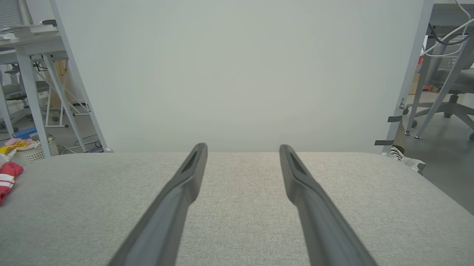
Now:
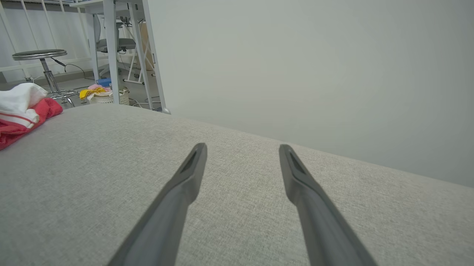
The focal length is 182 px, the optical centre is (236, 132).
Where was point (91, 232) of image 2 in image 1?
[107, 217]
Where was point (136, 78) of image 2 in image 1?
[56, 121]
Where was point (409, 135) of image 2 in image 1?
[278, 130]
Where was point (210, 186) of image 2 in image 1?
[162, 183]
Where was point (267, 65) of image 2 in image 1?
[187, 103]
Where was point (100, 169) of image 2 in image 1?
[92, 194]
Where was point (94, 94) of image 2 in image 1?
[17, 149]
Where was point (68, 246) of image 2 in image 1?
[98, 225]
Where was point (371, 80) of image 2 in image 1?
[249, 104]
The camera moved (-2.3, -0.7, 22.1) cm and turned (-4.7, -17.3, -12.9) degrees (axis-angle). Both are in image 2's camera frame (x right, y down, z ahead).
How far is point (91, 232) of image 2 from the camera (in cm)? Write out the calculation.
Match in image 1: (107, 217)
Lens distortion: small
Corrected for the turn = (107, 217) rotated by (4.7, 17.3, 12.9) degrees = (168, 169)
Disparity in x = 168 − 91 = 77 px
Pixels from centre = 168 − 236 = -68 px
Depth = (focal length × move right − pixels from centre × move ahead) / disparity = (182 × (-2.3) − (-68) × 22.1) / 77 = (-418.6 − (-1502.8)) / 77 = 1084.2 / 77 = 14.1 cm
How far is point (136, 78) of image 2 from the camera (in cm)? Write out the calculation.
Match in image 1: (56, 121)
Lens distortion: too large to triangulate
Depth by eye ≈ 237.6 cm
